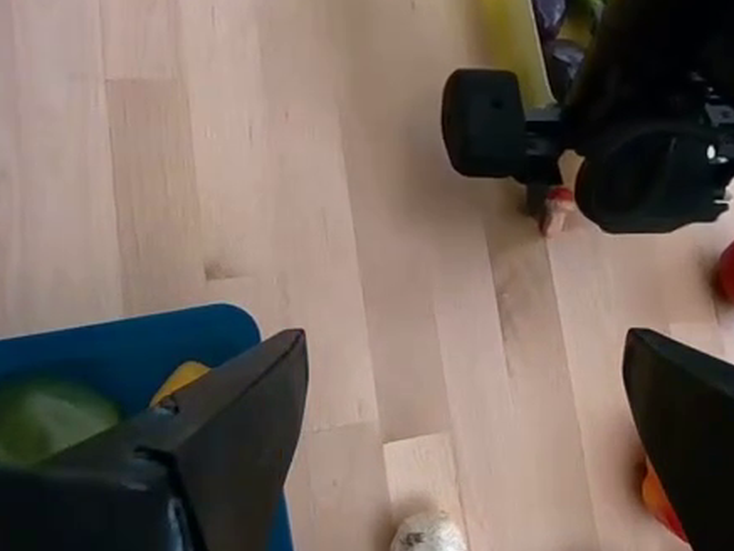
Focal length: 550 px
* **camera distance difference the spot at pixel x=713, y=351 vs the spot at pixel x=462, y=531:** 6.1 centimetres
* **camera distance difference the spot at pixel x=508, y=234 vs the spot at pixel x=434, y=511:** 5.1 centimetres
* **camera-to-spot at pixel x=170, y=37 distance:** 36.2 centimetres
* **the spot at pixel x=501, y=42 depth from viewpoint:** 40.7 centimetres
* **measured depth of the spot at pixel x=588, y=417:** 37.8 centimetres
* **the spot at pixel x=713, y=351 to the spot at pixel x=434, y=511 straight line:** 25.7 centimetres
